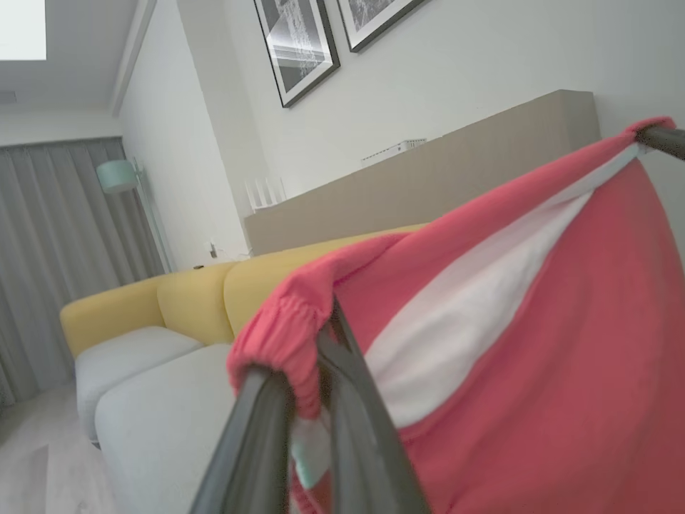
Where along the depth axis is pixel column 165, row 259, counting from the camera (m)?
3.05 m
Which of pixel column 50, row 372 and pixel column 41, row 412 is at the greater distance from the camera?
pixel column 50, row 372
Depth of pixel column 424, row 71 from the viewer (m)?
1.23 m
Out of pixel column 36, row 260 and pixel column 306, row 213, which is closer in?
pixel column 306, row 213
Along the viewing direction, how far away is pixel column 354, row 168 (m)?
1.55 m
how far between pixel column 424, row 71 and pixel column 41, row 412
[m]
2.88 m
